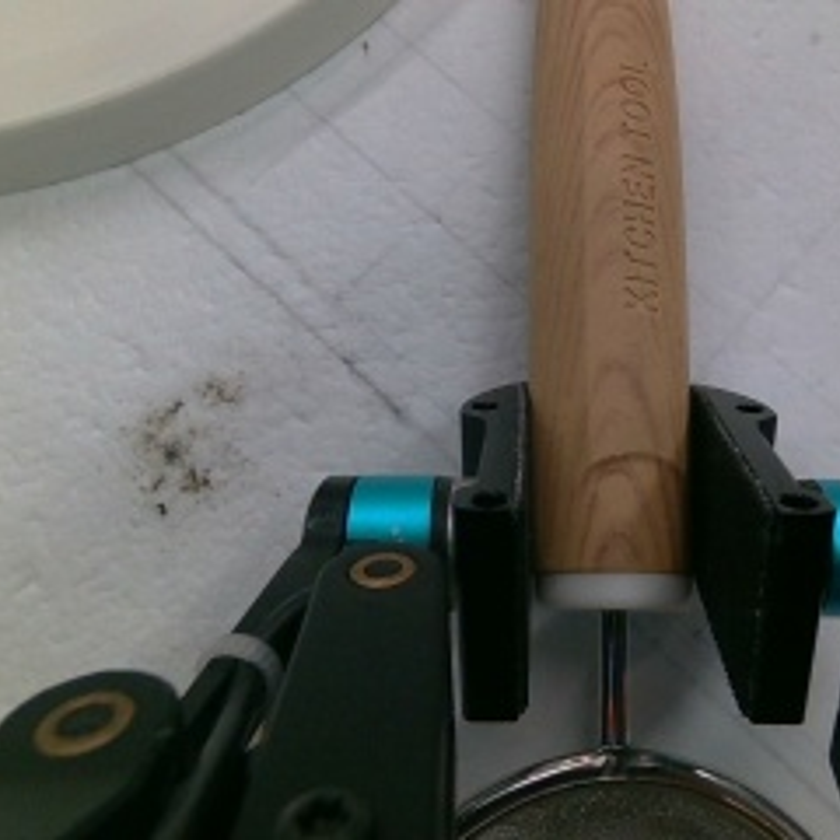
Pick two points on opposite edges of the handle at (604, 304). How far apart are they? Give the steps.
Real span ≈ 1.8 cm
Edge pixels: (533, 304), (684, 304)
Span in pixels = 684 - 533 = 151 px
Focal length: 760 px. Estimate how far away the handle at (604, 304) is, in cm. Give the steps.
Depth = focal length · real span / span in pixels = 760 · 1.8 / 151 = 9.1 cm
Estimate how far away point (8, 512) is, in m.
0.10
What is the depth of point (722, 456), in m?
0.08
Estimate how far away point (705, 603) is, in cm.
8.6
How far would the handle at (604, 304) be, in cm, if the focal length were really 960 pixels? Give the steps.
Depth = focal length · real span / span in pixels = 960 · 1.8 / 151 = 11.4 cm
